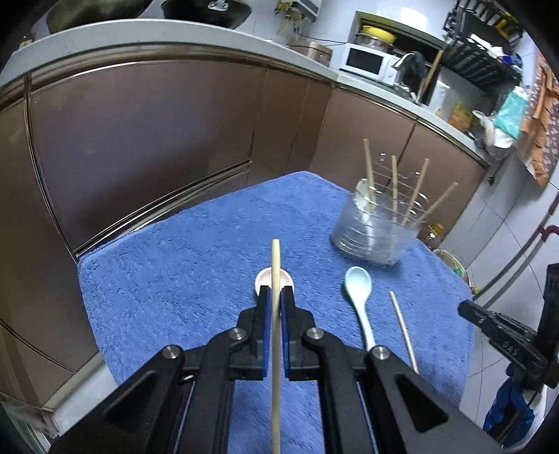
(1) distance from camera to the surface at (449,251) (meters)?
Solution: 0.828 m.
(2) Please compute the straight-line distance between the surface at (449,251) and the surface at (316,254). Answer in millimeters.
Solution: 951 mm.
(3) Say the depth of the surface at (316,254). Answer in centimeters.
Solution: 35.0 cm.
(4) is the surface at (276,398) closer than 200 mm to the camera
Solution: Yes.
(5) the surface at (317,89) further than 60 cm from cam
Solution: Yes.
